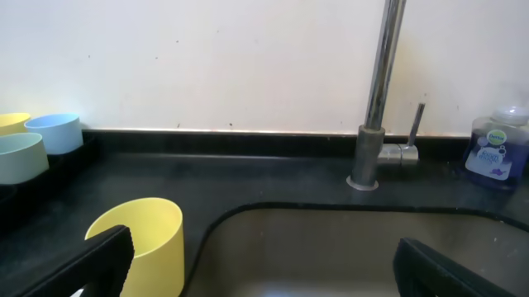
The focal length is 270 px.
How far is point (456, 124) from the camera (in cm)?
49.9
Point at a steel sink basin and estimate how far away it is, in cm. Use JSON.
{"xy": [282, 252], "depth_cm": 39.3}
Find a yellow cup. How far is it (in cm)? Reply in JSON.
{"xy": [150, 214], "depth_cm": 26.1}
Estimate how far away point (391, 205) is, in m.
0.381
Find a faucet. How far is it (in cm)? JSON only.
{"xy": [375, 153], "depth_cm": 39.5}
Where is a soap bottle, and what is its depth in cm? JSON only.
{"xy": [497, 153], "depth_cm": 40.8}
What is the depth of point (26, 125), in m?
0.420
